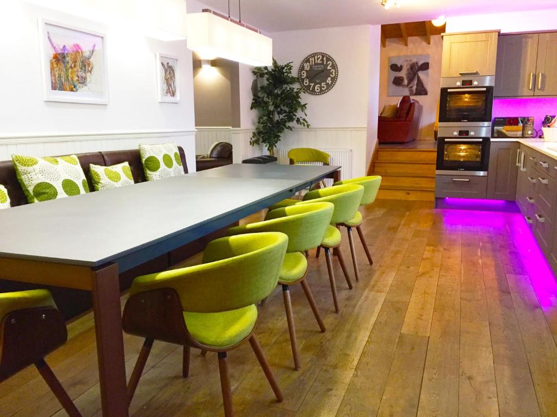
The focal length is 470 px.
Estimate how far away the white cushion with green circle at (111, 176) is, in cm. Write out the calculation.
Edge pixels: (91, 178), (131, 171)
True size ≈ 33.3 cm
Size in pixels = √((131 − 91)² + (178 − 171)²) = 41 px
Distance = focal length × true size / size in pixels = 470 × 33.3 / 41 = 381.7 cm
